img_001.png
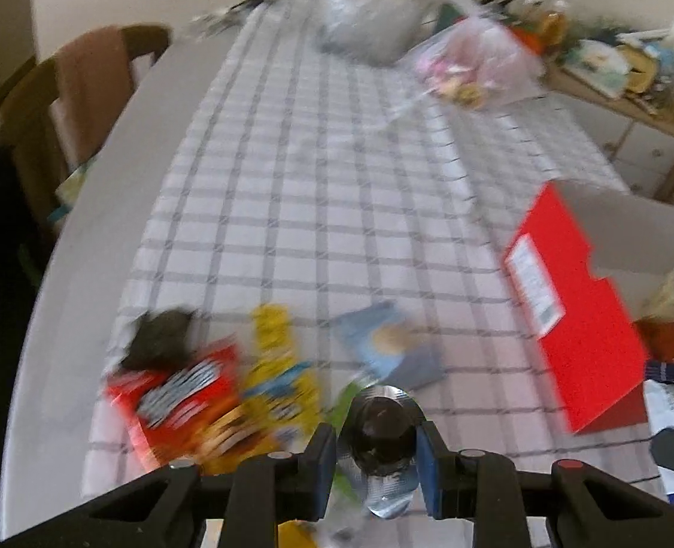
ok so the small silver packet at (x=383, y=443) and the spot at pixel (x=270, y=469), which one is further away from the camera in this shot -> the small silver packet at (x=383, y=443)
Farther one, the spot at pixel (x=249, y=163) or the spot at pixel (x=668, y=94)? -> the spot at pixel (x=668, y=94)
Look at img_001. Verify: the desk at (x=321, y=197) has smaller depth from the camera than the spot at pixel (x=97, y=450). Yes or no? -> no
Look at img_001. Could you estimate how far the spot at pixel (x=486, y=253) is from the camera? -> 17.8 in
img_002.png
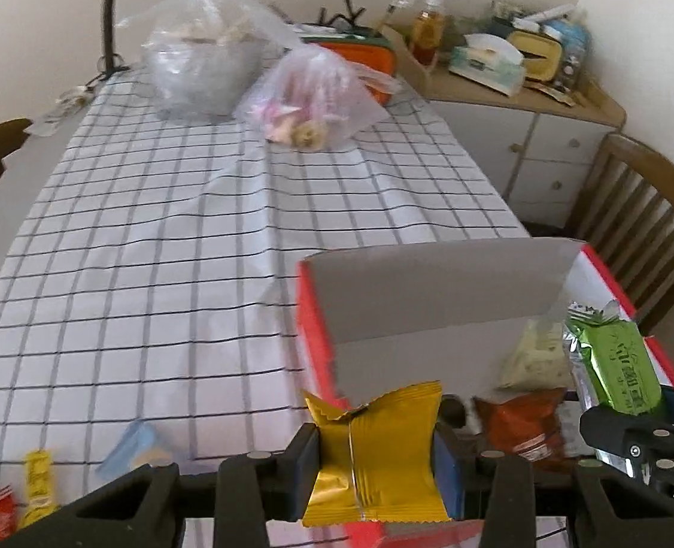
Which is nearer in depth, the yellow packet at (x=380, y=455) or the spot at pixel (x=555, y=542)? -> the yellow packet at (x=380, y=455)
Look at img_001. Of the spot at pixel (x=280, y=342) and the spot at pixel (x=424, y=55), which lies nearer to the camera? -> the spot at pixel (x=280, y=342)
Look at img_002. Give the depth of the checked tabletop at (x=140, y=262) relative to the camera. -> 18.3 in
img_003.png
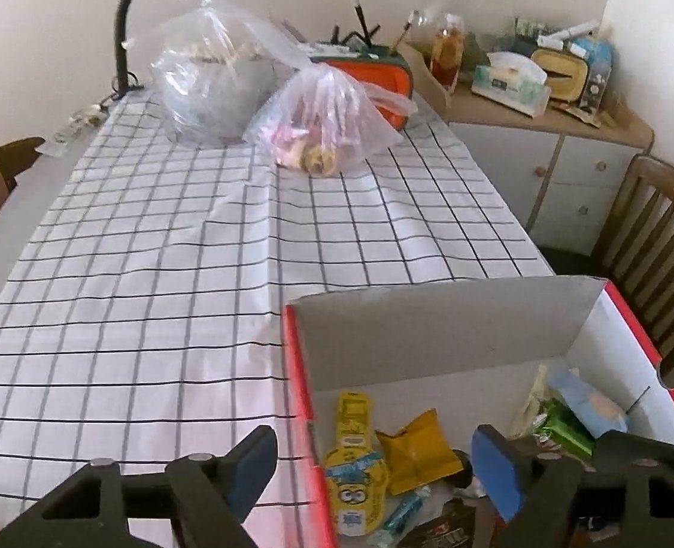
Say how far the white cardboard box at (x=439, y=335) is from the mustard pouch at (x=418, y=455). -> 3.9 in
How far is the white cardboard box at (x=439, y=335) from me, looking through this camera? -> 13.8 in
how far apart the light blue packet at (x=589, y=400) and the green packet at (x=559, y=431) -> 1.7 in
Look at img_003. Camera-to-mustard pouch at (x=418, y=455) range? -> 12.0 in
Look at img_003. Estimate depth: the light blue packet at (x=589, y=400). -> 11.6 in
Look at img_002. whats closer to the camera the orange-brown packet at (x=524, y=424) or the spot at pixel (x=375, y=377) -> the orange-brown packet at (x=524, y=424)
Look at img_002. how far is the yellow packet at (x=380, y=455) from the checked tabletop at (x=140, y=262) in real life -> 16.0 in
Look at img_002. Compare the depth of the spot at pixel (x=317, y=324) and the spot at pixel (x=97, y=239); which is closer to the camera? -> the spot at pixel (x=317, y=324)
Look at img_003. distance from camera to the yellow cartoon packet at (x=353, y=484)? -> 11.8 in
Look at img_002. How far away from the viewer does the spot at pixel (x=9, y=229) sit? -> 19.5 in
